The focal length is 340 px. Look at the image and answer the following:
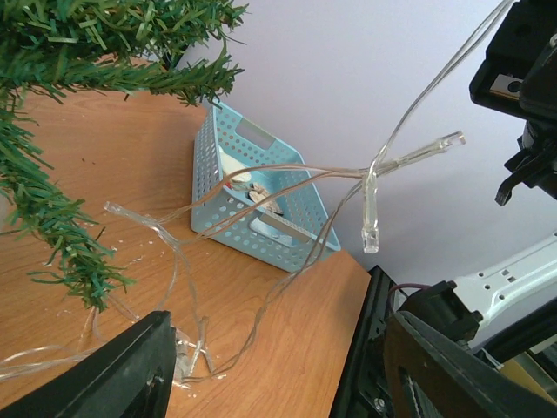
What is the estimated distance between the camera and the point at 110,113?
1.675ft

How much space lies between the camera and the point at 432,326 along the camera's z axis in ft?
1.37

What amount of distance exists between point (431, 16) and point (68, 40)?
706 mm

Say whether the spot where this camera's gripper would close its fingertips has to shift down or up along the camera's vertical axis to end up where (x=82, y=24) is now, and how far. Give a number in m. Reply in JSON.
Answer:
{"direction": "up", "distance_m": 0.117}

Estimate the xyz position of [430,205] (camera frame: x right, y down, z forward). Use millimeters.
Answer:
(330, -11, 724)

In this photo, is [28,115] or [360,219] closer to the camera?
[28,115]

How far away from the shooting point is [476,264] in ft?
2.34

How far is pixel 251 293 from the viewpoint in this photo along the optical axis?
1.409 ft

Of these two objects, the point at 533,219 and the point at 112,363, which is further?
the point at 533,219

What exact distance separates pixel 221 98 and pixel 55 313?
0.70 m

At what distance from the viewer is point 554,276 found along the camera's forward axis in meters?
0.41

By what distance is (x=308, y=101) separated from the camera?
0.78 meters

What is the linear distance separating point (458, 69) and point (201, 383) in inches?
27.36

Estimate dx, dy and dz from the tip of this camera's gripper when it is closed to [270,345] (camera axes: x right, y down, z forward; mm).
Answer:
(-8, 118, 289)

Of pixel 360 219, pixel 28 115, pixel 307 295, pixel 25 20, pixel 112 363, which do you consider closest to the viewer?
pixel 112 363

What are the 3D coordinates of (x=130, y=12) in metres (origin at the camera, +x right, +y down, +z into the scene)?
(-0.068, -0.093, 0.158)

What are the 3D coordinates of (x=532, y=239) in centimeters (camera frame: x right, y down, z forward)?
(50.7, 5.9, 66.6)

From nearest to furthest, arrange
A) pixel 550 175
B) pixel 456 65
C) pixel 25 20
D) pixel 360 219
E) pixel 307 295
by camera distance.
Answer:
pixel 25 20 < pixel 550 175 < pixel 307 295 < pixel 456 65 < pixel 360 219

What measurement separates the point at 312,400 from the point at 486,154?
0.57m

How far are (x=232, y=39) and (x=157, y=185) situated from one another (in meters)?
0.52

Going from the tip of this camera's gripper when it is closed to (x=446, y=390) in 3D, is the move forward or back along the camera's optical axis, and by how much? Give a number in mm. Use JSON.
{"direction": "back", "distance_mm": 27}

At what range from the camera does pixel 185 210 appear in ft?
1.48

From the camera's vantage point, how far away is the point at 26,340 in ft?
0.76

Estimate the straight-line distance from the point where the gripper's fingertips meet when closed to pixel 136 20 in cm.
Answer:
15.7

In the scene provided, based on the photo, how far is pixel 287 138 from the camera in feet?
2.66

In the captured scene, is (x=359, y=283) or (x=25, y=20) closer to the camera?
(x=25, y=20)

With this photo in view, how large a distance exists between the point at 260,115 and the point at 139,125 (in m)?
0.35
